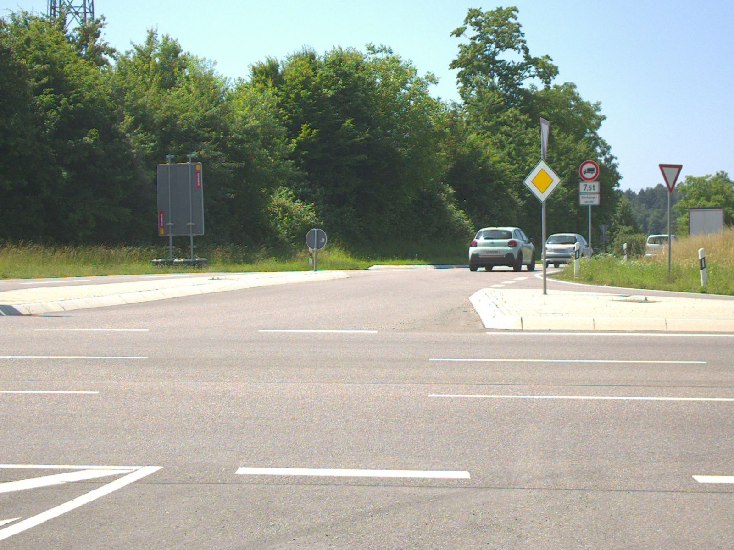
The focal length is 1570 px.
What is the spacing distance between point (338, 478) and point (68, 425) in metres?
3.13

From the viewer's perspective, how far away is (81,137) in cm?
6243

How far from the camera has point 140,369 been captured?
54.2 feet

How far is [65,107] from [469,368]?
49600 millimetres

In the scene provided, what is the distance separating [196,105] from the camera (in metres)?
69.8

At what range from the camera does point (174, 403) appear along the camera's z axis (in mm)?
13662

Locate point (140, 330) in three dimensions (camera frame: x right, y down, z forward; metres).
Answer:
(-3.09, 0.75, 21.46)

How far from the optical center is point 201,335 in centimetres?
2077

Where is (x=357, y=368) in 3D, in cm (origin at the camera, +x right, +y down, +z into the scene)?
(-11, 99, 1686)

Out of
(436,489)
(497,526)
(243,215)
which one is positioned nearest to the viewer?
(497,526)

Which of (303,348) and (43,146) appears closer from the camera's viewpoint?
(303,348)

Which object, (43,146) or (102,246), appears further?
(43,146)

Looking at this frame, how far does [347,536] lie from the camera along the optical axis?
8.12 meters

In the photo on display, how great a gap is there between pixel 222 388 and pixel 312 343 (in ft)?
15.7

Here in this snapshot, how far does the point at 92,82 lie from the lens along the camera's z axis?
207 ft

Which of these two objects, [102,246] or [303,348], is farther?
[102,246]

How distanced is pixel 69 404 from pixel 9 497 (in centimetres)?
454

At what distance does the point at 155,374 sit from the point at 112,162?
47594 mm

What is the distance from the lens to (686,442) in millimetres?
11685

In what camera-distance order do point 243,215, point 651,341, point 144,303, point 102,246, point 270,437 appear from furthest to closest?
point 243,215 > point 102,246 > point 144,303 > point 651,341 > point 270,437

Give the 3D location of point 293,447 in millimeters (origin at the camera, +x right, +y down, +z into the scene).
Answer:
(-521, 1221, 11199)

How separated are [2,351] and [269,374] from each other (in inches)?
159

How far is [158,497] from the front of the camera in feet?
30.4
